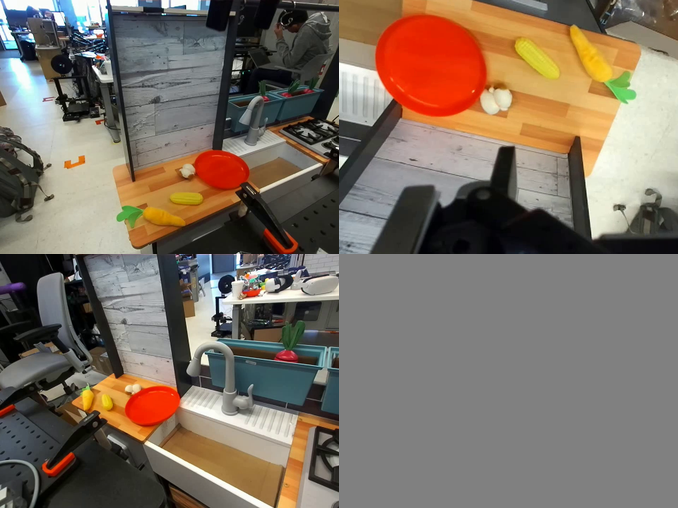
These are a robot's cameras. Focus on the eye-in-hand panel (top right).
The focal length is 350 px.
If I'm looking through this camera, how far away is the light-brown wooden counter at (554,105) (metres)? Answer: Seen from the camera, the light-brown wooden counter at (554,105) lies at a depth of 0.633 metres.
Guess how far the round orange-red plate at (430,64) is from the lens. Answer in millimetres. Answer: From the viewpoint of this photo, the round orange-red plate at (430,64) is 619 millimetres away.
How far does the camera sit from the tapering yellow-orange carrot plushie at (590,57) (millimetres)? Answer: The depth of the tapering yellow-orange carrot plushie at (590,57) is 553 millimetres.
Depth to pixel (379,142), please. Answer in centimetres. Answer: Seen from the camera, pixel (379,142) lies at a depth of 58.4 centimetres.
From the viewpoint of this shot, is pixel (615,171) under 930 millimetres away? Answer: No
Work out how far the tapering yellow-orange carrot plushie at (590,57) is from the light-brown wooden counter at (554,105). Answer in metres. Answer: The direct distance between the tapering yellow-orange carrot plushie at (590,57) and the light-brown wooden counter at (554,105) works out to 0.119 metres.
